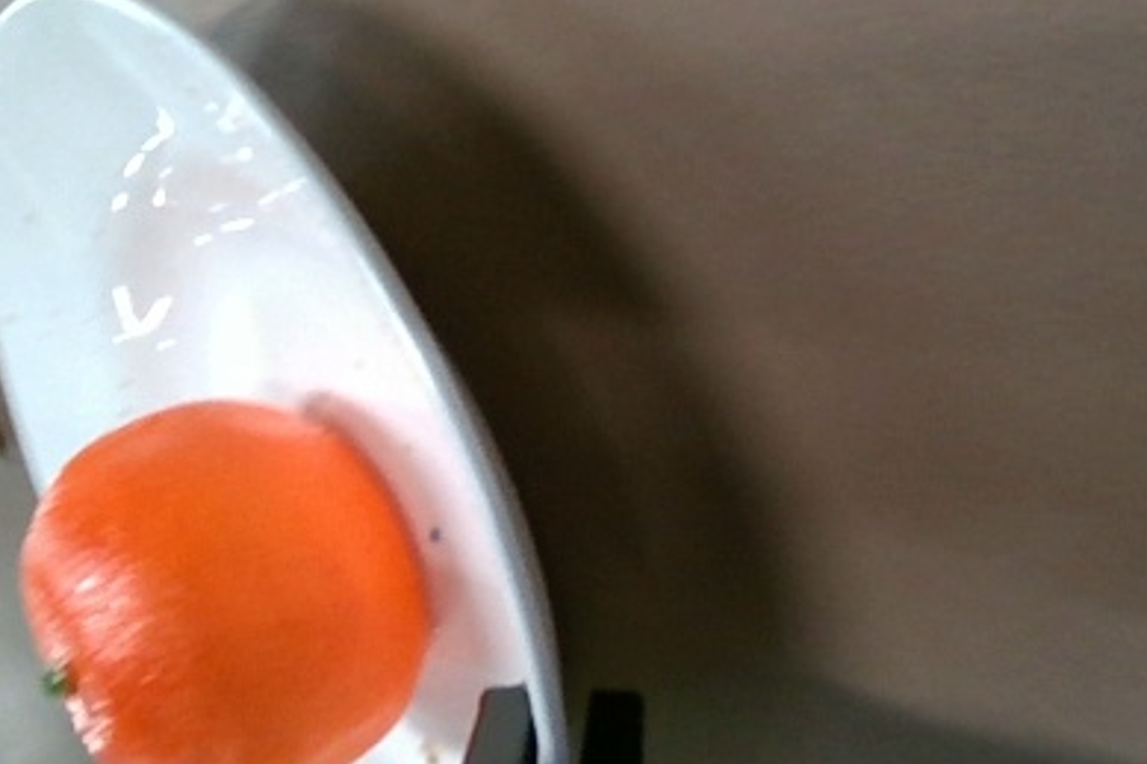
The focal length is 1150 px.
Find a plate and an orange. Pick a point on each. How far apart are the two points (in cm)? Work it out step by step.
Plate: pixel (169, 246), depth ≈ 22.3 cm
Orange: pixel (219, 564), depth ≈ 17.7 cm
Difference across the image ≈ 6.0 cm
Depth difference = 22.3 - 17.7 = 4.6 cm
Total distance = √(difference across the image² + depth difference²) = √(6.0² + 4.6²) = 7.6 cm
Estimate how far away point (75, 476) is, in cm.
18.7
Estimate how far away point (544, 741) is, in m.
0.128
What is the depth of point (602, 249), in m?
0.152
